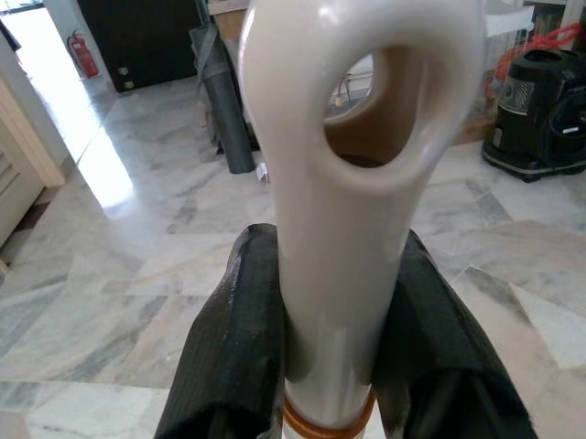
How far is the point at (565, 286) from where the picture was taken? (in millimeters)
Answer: It's 967 millimeters away.
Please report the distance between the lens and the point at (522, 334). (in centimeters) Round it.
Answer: Somewhere near 88 centimeters.
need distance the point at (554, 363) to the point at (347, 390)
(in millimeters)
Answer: They're about 979 millimeters apart.
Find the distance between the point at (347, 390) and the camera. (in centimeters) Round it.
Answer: It's about 8 centimeters away.
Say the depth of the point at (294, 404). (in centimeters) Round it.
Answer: That's 8 centimeters.
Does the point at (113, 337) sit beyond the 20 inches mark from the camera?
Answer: Yes
